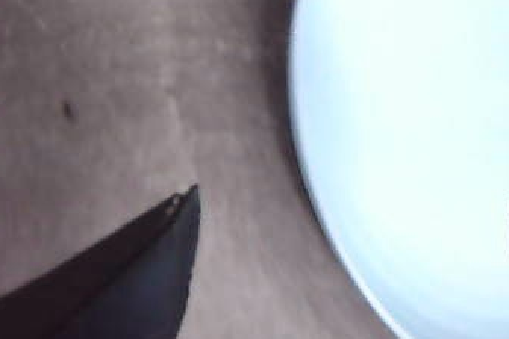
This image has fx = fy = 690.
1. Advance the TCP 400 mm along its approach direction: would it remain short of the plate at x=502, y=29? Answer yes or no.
no
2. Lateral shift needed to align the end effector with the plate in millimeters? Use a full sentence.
Lining my fingers up with the plate takes a sideways move of 57 mm right.
